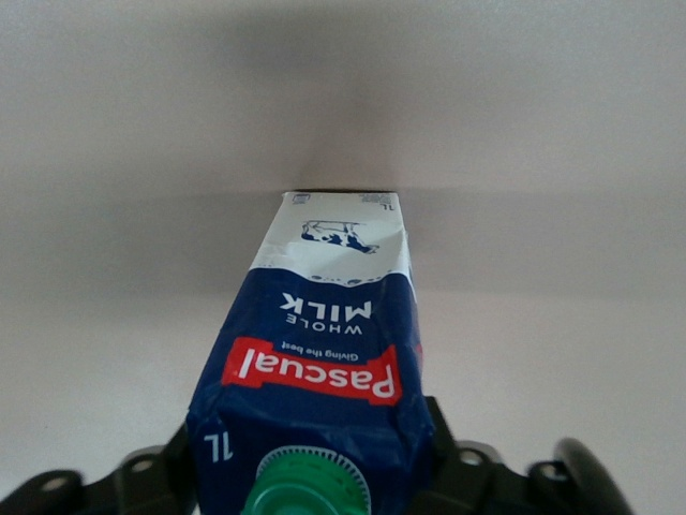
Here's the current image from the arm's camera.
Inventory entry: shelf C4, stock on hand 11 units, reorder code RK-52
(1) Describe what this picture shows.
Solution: A blue and white carton of Pascual whole milk with a green cap appears upside down between black gripper fingers, against a plain pale background.
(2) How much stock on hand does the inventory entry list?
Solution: 11 units
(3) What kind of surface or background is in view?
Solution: A plain, pale surface
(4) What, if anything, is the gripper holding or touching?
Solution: The gripper appears to be holding a milk carton between its black fingers.
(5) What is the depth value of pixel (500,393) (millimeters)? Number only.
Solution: 357
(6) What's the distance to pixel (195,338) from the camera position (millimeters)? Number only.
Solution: 355
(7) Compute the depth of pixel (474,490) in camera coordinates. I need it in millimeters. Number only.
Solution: 99
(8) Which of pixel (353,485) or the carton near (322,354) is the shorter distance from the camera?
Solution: pixel (353,485)
